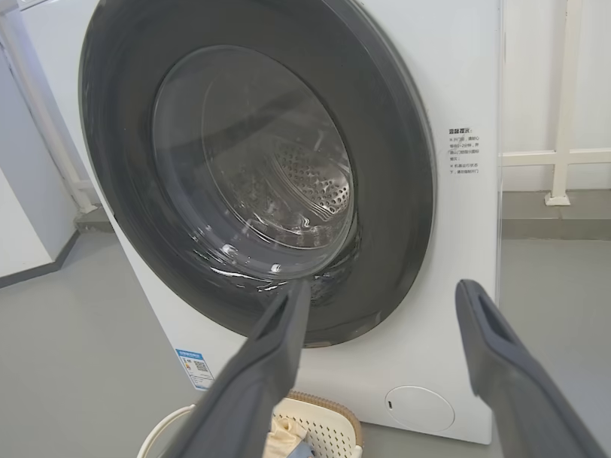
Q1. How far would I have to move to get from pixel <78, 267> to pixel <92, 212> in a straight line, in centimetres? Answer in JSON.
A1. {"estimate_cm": 49}

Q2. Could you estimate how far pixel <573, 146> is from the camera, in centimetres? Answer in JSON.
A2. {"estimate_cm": 92}

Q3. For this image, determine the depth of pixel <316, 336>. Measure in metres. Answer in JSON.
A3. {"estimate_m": 0.48}

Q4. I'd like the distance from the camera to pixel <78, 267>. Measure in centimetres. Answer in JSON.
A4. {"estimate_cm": 153}

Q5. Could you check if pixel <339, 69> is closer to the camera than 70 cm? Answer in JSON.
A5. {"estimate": true}

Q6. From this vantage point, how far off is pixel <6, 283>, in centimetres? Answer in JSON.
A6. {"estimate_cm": 151}

